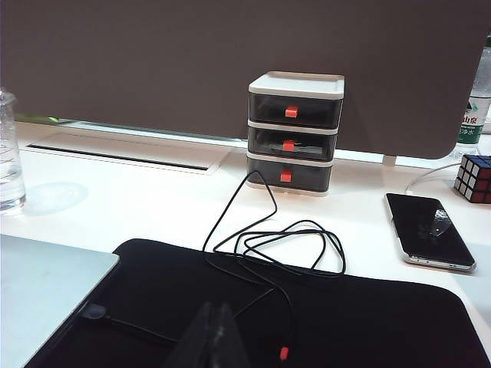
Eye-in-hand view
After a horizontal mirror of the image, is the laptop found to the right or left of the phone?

right

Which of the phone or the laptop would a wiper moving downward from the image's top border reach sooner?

the phone

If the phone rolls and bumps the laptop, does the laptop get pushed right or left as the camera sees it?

left

